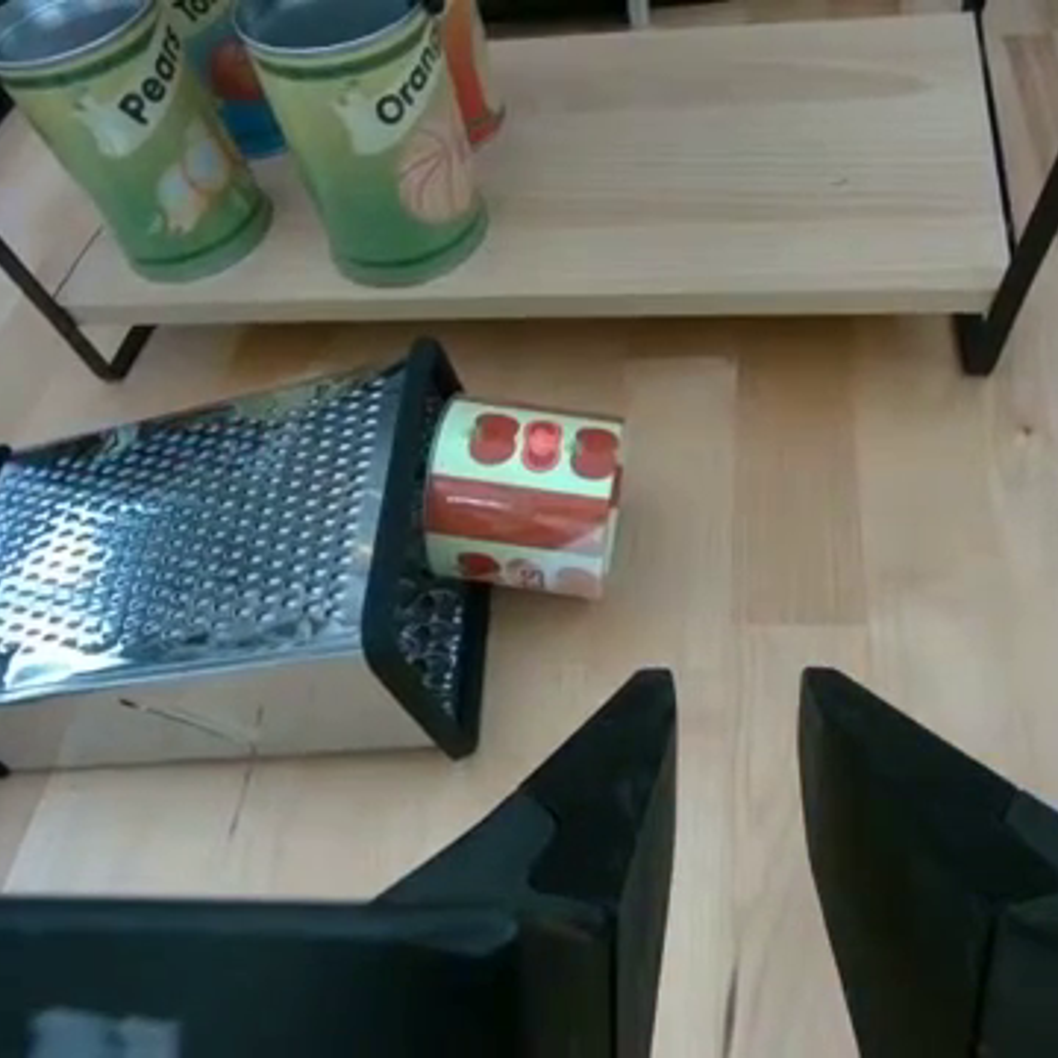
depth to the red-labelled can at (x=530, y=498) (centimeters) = 29.7
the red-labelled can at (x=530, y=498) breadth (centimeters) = 5.9
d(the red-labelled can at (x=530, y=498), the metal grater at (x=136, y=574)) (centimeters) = 12.5
